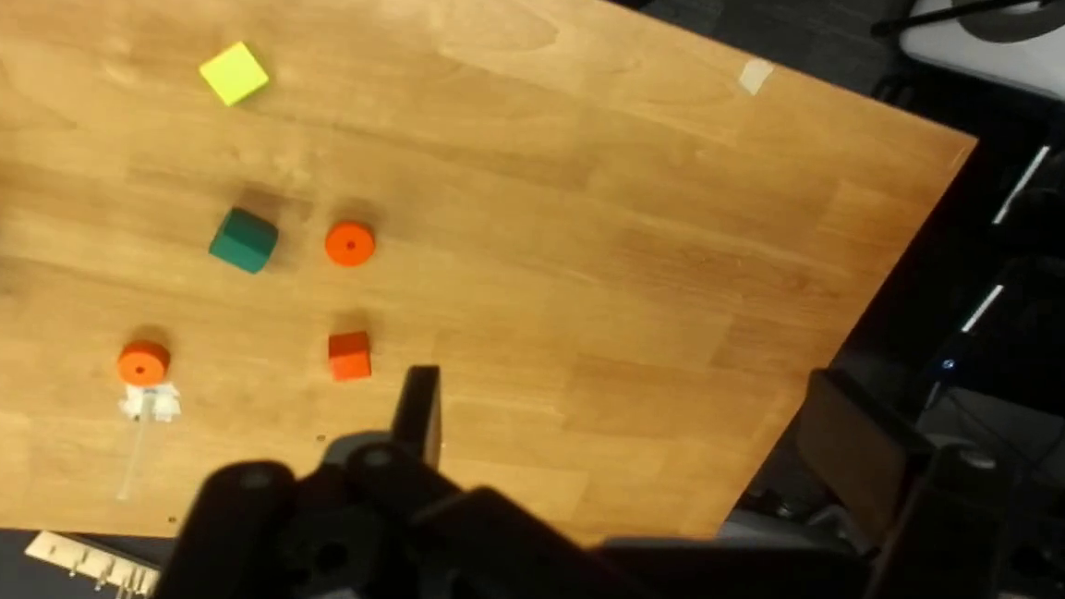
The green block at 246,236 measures 4.0 cm across.
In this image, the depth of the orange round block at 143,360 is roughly 55.2 cm.
